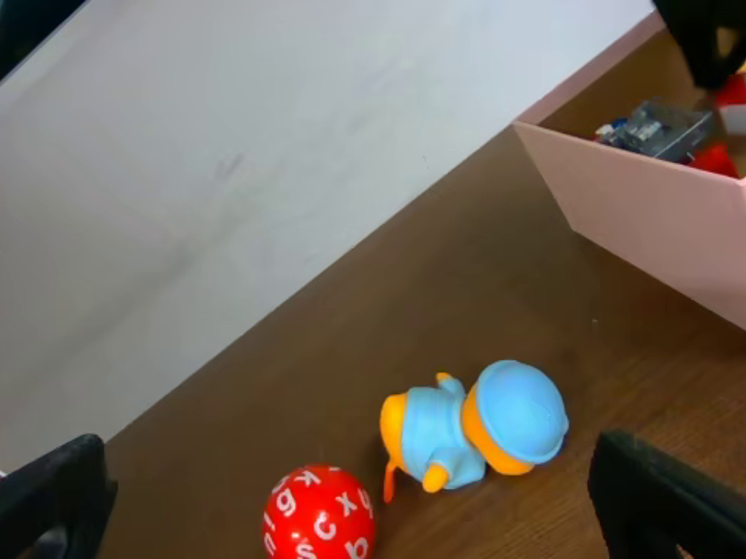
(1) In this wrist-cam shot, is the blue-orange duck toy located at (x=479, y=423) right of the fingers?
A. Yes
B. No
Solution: A.
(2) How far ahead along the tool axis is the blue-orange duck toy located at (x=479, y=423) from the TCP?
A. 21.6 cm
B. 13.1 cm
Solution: B.
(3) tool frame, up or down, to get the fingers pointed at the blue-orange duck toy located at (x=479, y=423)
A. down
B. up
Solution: A.
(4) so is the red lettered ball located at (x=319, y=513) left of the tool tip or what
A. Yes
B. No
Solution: A.
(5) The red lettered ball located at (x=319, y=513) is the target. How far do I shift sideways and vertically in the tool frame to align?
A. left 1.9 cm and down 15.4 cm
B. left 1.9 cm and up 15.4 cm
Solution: A.
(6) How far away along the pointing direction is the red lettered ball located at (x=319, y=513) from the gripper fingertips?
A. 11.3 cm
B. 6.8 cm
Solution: A.
